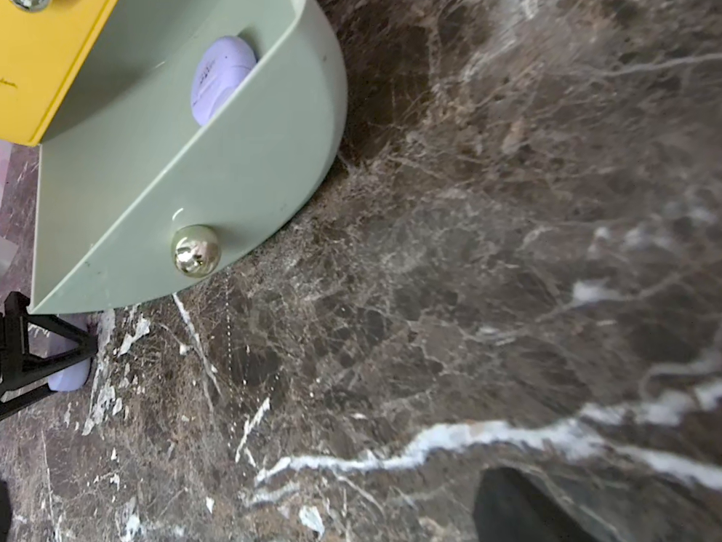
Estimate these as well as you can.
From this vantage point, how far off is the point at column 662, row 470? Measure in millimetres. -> 157 mm or so.
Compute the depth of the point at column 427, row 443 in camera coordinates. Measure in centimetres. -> Around 19.5 cm.
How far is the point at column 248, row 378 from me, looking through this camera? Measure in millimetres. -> Looks like 256 mm.
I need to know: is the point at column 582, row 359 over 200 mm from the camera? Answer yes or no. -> No
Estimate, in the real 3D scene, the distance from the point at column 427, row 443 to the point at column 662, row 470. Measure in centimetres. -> Just about 6.7 cm.
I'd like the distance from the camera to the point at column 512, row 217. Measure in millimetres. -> It's 188 mm away.
